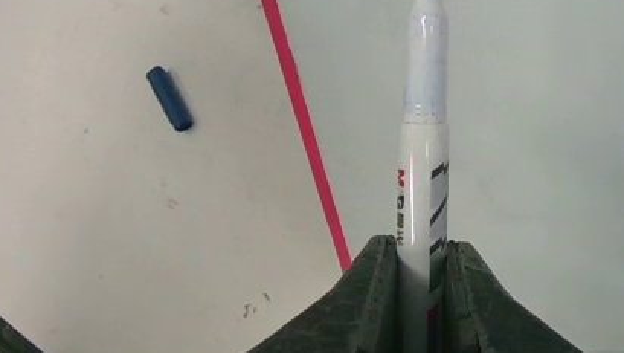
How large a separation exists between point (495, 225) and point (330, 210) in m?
0.128

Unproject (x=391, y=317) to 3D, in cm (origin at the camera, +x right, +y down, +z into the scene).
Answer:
(1.3, 2.3, 10.8)

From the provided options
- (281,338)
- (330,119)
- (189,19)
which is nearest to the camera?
(281,338)

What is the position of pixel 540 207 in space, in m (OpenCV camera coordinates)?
(0.088, 0.012, 0.245)

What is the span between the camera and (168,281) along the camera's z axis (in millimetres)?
429

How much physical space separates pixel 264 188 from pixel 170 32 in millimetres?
120

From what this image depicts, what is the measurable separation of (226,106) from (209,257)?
0.090 metres

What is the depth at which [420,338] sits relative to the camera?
11.7 cm

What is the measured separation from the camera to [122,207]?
1.477 feet

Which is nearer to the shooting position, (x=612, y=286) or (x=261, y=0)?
(x=612, y=286)

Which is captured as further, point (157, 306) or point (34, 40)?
point (34, 40)

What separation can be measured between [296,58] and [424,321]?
28.0 cm

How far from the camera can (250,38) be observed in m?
0.400

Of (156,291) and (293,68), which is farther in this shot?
(156,291)

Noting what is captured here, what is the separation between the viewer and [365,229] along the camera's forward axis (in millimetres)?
354

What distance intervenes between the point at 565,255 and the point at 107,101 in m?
0.322

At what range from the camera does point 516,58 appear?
254mm

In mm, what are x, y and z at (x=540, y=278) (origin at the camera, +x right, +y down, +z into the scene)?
(91, 41, 252)

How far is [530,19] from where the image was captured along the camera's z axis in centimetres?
25.2

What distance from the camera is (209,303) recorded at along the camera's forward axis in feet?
1.349

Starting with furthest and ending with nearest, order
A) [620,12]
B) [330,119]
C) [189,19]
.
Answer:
[189,19] > [330,119] > [620,12]

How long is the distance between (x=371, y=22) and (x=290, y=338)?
0.941 feet

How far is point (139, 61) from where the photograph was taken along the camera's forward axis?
1.461ft
